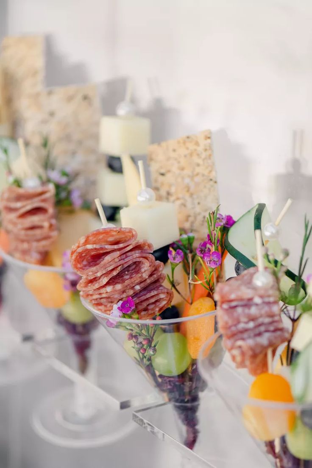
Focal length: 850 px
The real-world distance between the martini glass near (x=166, y=358) and the cured meat near (x=249, y=320) is approximately 84 millimeters.
Comparing the seeded cracker near (x=186, y=179) with the salami skewer near (x=120, y=271), the object at greater depth is the seeded cracker.
The camera sees the wooden skewer stick near (x=261, y=268) at a depth of 434 millimeters.
Seen from the camera, the martini glass near (x=166, y=358) lies at a depth of 499 millimeters.
In the comparison between point (x=225, y=9) and point (x=246, y=361), the closer to the camera is point (x=246, y=361).
When point (x=185, y=107) and the cured meat near (x=249, y=320) are compared by camera distance, the farther is point (x=185, y=107).
The depth of point (x=189, y=322) is 491 millimeters.
